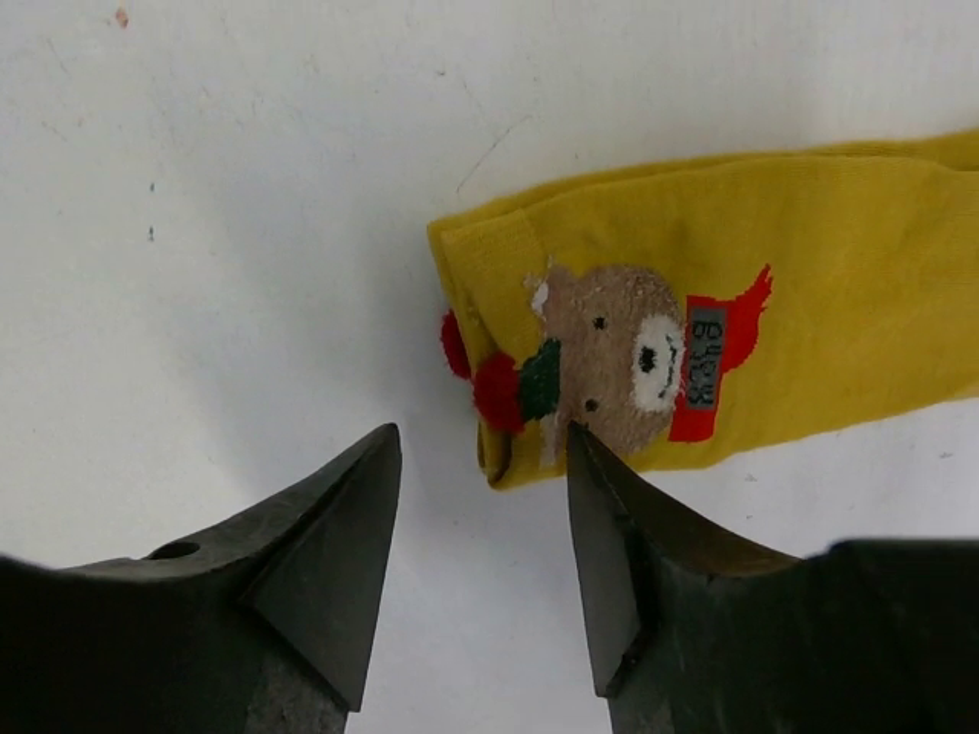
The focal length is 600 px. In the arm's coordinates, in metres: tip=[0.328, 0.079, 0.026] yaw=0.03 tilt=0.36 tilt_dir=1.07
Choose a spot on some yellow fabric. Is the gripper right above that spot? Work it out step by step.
Yellow fabric: pixel (865, 228)
Spot straight below the gripper: (480, 438)
Offset right in the picture ≈ 0.092 m
Offset up in the picture ≈ 0.047 m
Picture right, in the arm's axes = (cos(yaw), sin(yaw)) = (cos(0.03), sin(0.03)) = (1.000, 0.030)
Picture up, in the arm's axes = (-sin(yaw), cos(yaw)) = (-0.030, 1.000)
Move = offset right · picture right + offset up · picture up = 0.092 · (1.000, 0.030) + 0.047 · (-0.030, 1.000) = (0.091, 0.050) m
Goal = tip + move = (0.328, 0.079) + (0.091, 0.050) = (0.419, 0.129) m
Length of the move = √(0.091² + 0.050²) = 0.104 m
Lined up (within 0.02 m)? 0.104 ≥ 0.02, so no
